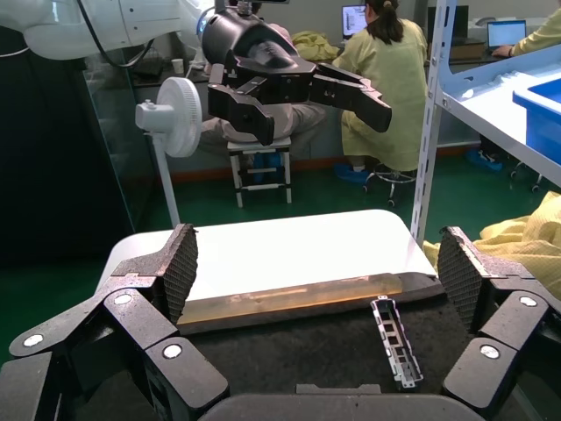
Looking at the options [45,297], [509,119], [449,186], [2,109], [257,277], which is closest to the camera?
[509,119]

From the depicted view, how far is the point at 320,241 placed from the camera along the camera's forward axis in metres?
0.738

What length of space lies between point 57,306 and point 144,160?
3.331 feet

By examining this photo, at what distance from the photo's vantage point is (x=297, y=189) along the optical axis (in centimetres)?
267.2

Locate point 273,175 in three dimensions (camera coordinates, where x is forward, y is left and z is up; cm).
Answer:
(261.3, 4.7, 23.4)

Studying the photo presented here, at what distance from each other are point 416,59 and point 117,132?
1620mm

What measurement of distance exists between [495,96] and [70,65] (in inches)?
60.75

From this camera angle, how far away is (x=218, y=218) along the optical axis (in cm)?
240.3

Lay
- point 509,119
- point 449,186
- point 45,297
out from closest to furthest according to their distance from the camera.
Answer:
point 509,119 < point 45,297 < point 449,186

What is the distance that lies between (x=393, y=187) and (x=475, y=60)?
3.519 feet

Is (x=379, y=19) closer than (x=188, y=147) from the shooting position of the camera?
No

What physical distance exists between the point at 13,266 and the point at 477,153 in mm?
3007

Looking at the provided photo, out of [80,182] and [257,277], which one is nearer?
[257,277]

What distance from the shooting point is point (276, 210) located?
244.9 centimetres

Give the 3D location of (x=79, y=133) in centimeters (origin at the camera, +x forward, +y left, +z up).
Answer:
(166.1, 85.3, 32.6)

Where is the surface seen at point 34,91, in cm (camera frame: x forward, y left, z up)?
(154.9, 97.0, 46.9)

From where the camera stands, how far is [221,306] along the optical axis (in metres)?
0.570

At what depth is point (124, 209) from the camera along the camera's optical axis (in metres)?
1.895

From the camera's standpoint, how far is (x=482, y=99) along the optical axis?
0.577 metres

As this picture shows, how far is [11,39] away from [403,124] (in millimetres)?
1837

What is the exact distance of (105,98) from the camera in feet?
6.006

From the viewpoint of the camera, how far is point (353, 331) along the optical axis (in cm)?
52.0

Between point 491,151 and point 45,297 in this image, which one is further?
point 491,151
